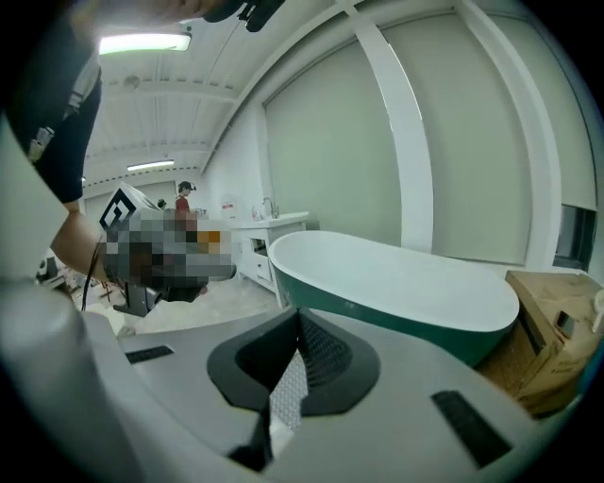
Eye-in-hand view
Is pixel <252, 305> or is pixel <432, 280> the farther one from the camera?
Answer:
pixel <252, 305>
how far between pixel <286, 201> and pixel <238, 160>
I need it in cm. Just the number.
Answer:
131
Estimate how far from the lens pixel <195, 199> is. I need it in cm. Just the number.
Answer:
418
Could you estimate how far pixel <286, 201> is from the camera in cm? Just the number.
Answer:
178
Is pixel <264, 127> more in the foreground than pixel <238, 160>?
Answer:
Yes
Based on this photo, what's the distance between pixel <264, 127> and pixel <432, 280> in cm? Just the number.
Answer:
251
